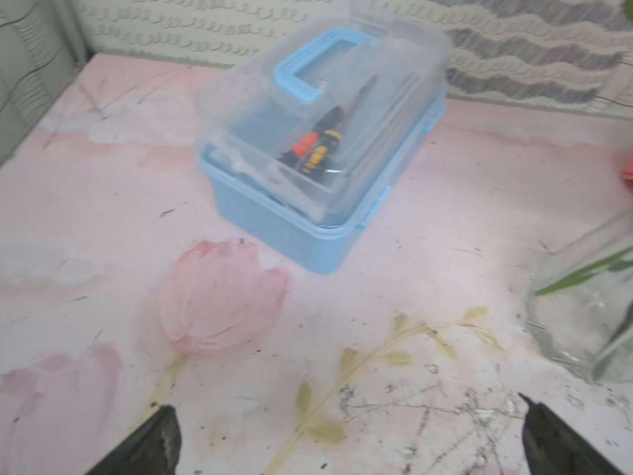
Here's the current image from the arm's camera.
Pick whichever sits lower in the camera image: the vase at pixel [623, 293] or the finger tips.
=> The finger tips.
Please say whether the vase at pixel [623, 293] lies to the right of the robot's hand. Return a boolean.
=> True
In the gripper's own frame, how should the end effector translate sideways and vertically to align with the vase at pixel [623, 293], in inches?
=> Right 7.6 in, down 2.5 in.
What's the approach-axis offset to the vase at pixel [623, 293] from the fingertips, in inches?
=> Roughly 5.4 in.
